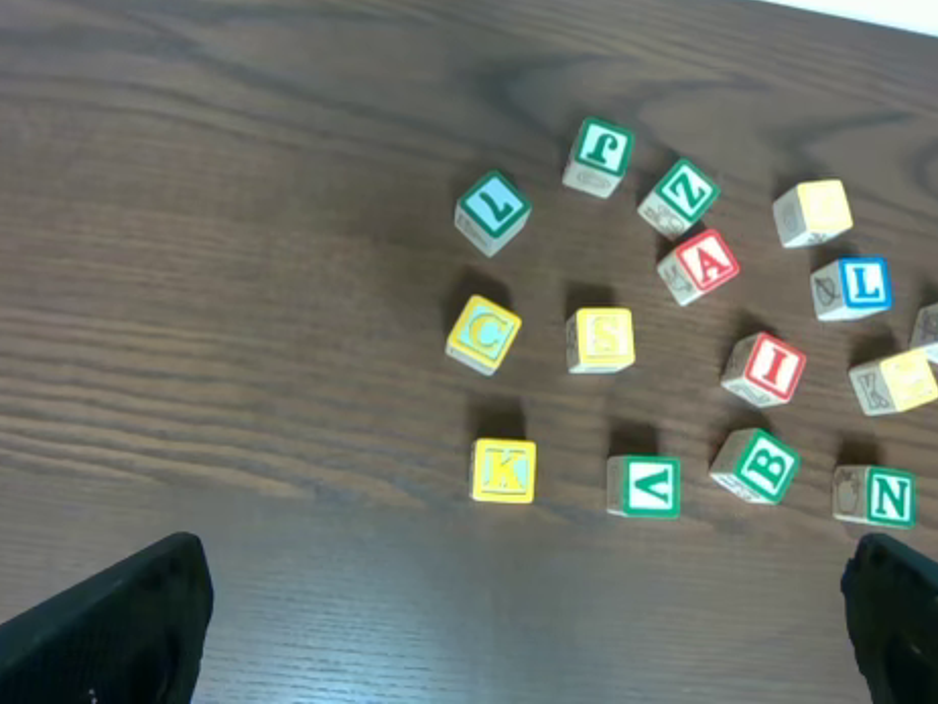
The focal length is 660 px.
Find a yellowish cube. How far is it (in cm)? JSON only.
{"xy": [601, 329], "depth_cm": 35.0}
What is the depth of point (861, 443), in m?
0.393
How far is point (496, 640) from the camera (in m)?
0.340
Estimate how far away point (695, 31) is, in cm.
43.3
